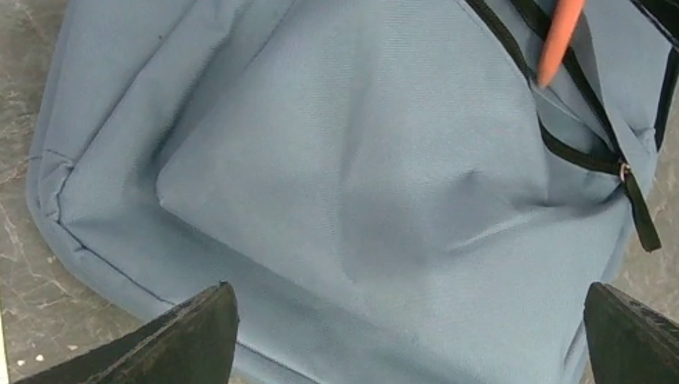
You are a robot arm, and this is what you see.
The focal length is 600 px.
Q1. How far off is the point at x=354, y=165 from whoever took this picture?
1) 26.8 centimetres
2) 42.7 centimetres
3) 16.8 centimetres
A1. 1)

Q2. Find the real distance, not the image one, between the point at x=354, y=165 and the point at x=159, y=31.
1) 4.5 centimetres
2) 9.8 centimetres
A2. 2)

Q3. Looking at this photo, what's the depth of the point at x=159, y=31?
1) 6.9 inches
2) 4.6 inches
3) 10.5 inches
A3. 3)

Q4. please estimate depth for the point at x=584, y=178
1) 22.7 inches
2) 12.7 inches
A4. 2)

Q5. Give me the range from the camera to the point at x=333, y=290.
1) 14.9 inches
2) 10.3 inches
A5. 2)

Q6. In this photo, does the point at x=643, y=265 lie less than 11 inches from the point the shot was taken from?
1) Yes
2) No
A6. 2)

